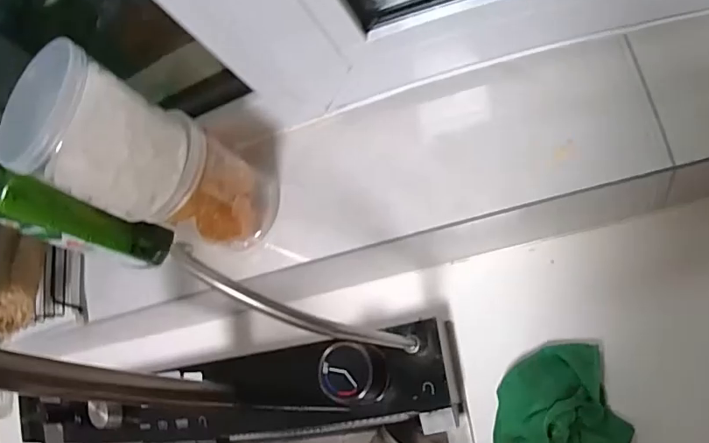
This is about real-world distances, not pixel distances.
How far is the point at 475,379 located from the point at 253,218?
24.2 centimetres

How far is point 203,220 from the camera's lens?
17.31 inches

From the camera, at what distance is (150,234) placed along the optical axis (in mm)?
490

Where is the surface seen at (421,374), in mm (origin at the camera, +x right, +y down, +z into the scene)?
(53, 127, 434)

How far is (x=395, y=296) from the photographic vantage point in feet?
1.68

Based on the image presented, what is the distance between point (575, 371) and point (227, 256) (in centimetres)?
31.3

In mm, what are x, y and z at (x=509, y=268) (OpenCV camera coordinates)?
(139, 42, 469)

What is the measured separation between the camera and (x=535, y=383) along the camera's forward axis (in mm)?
405

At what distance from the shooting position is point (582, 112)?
392 mm

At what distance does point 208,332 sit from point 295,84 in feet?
0.88

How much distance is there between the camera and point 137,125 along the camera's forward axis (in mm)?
330

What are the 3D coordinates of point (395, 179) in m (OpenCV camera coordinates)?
(0.034, -0.035, 0.444)

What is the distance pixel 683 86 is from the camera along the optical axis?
1.182 ft

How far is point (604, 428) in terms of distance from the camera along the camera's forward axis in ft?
1.23

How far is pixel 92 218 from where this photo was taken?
43.7cm
